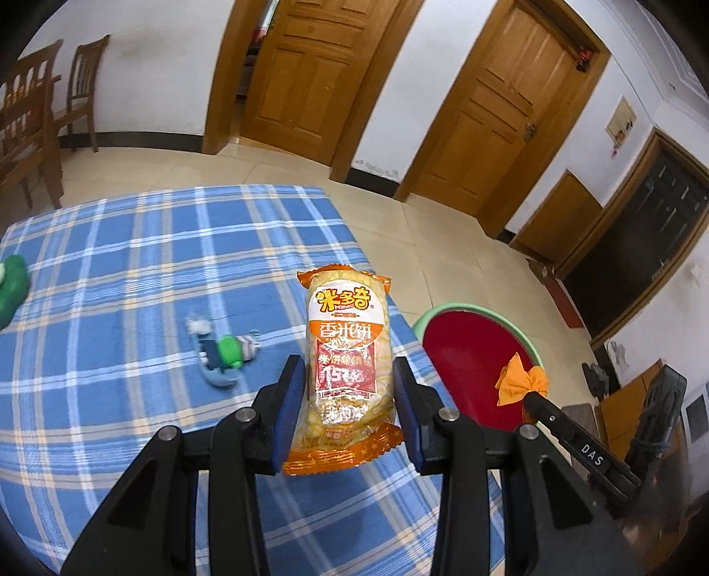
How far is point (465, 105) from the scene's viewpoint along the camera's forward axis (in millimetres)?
1402

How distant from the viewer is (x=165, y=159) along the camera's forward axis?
1259 mm

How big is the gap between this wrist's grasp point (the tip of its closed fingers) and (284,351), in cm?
10.6

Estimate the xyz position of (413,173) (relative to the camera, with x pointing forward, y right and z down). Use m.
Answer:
(1.633, 0.409, -0.785)

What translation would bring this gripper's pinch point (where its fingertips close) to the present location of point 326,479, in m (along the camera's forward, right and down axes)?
(0.031, -0.018, 0.098)

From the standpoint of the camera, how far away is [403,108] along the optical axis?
50.60 inches

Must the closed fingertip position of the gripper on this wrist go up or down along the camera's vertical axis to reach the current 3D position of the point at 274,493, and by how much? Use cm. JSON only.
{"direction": "down", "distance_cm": 10.1}

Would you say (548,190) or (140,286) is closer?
(140,286)

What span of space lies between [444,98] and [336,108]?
685 mm

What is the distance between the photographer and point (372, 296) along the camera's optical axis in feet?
0.42

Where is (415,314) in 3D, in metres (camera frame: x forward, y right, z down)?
(1.126, 0.270, 0.090)

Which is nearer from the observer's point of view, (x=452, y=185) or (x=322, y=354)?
(x=322, y=354)

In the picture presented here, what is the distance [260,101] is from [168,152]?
0.73 m

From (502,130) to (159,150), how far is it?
242.8 centimetres

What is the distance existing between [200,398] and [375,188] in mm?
1734

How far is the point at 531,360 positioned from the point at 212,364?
434 mm

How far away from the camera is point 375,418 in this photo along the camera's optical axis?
0.325 feet

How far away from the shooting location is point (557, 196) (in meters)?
1.64

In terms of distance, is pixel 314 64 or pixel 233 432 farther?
pixel 314 64

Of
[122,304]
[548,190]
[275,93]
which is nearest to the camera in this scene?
[122,304]

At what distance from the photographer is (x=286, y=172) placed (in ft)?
5.03

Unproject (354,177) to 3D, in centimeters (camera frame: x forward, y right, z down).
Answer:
(163.4, 2.0, -74.3)

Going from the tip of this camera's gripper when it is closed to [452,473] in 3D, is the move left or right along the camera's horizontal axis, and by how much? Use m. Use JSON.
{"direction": "right", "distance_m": 0.025}

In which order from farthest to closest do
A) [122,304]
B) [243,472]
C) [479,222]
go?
1. [479,222]
2. [122,304]
3. [243,472]

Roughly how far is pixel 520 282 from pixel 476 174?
0.90m

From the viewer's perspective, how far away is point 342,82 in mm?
1329

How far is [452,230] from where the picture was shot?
1.80 meters
